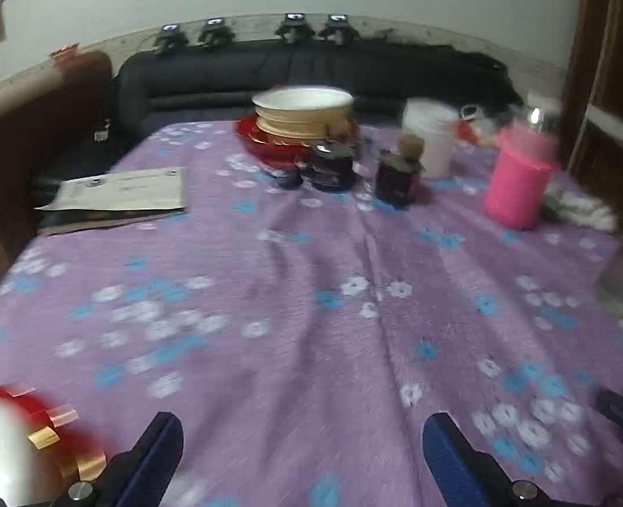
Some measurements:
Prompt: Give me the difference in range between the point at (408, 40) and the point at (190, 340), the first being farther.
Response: 43.1 inches

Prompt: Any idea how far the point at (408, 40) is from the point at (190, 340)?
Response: 62.7 inches

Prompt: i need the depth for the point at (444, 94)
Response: 51.0 inches

